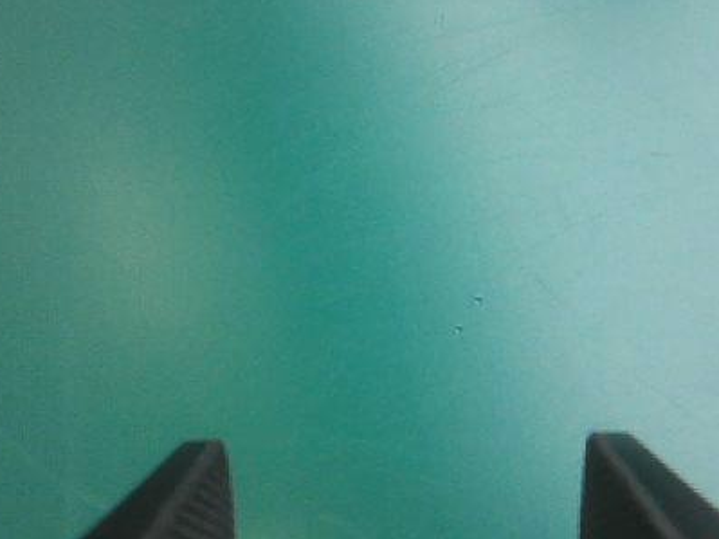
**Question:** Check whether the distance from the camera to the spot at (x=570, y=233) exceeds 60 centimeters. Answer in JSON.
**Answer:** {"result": false}

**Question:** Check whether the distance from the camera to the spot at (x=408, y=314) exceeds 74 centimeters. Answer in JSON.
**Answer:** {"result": false}

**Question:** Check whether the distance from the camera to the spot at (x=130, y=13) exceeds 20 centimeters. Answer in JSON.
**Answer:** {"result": true}

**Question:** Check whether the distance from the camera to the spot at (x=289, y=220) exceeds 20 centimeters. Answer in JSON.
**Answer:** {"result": true}

